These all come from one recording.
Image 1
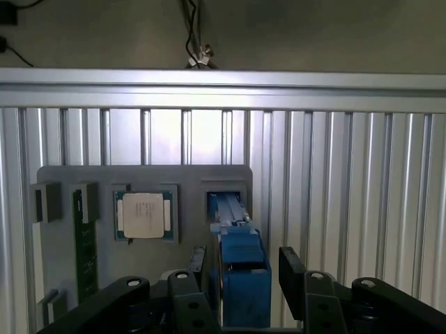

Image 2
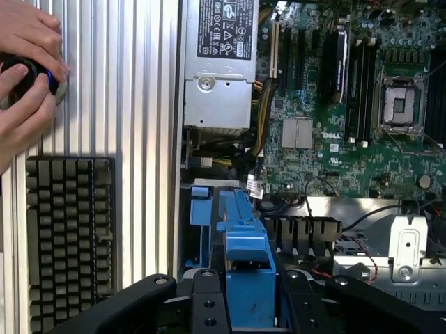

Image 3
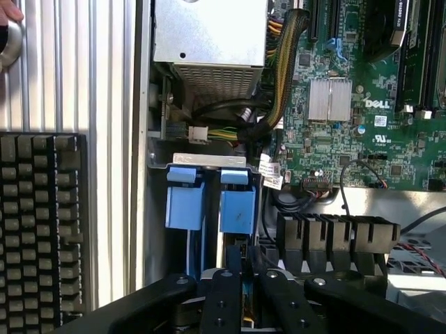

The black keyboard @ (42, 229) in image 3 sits twelve inches from the camera.
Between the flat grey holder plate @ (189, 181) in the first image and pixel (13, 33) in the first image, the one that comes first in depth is the flat grey holder plate @ (189, 181) in the first image.
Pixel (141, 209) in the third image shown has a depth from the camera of six inches.
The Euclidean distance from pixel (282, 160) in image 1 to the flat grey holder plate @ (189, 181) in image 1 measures four inches.
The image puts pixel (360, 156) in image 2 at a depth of sixteen inches.
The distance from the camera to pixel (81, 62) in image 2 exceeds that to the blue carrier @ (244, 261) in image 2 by twelve inches.
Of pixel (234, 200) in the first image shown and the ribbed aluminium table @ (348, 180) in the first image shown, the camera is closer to pixel (234, 200) in the first image shown.
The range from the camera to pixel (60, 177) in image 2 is fifteen inches.
